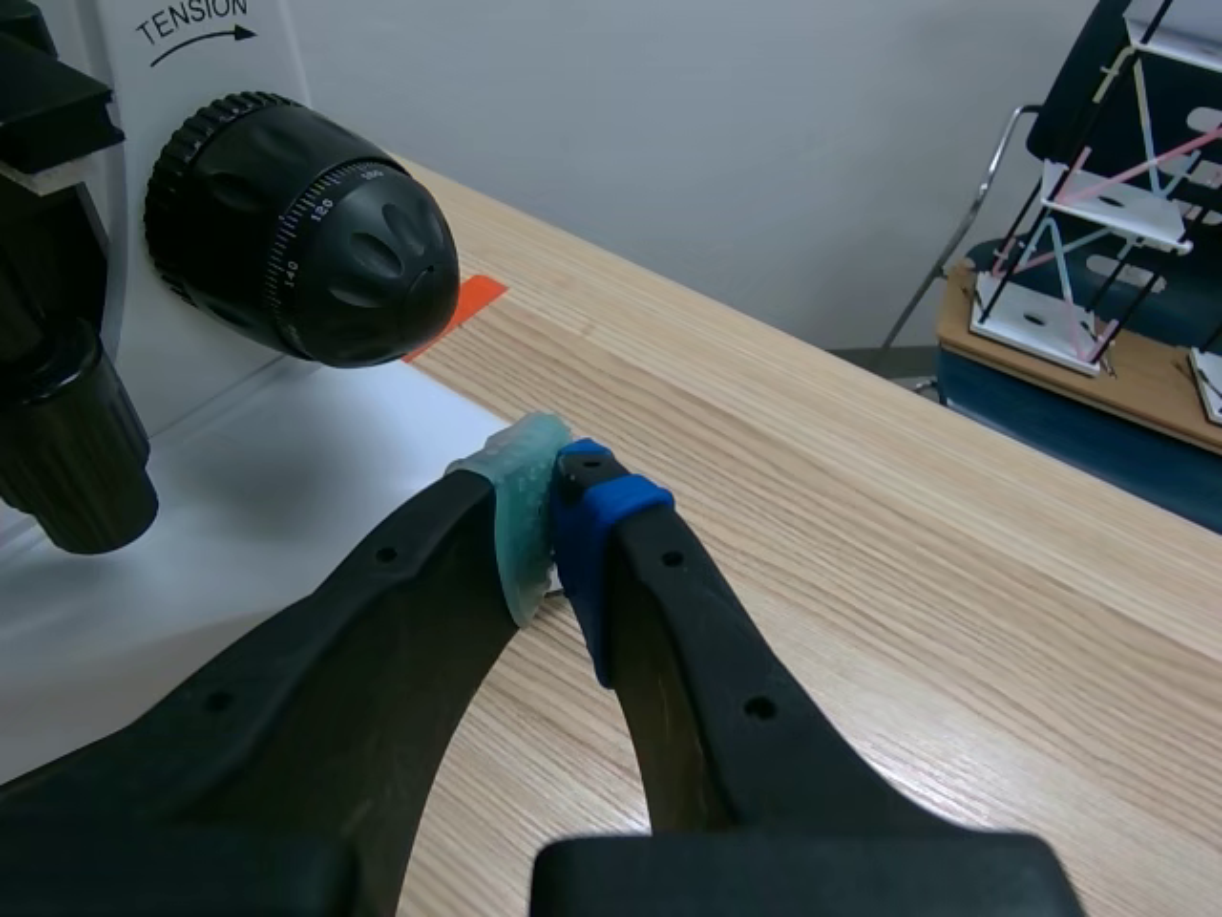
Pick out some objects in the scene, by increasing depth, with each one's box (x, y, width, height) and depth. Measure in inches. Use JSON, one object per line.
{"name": "orange tape", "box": [401, 275, 107, 88], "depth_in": 15.1}
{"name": "dark blue chair", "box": [878, 0, 344, 533], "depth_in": 33.3}
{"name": "brown wooden board", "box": [938, 264, 284, 191], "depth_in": 35.7}

